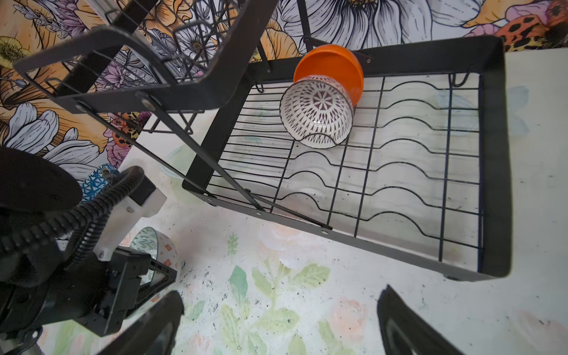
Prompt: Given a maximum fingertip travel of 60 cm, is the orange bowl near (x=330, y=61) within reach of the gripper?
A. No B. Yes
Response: B

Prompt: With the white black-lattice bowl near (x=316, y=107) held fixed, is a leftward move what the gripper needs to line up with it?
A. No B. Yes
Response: A

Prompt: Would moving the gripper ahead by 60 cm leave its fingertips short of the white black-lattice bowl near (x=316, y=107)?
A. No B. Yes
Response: A

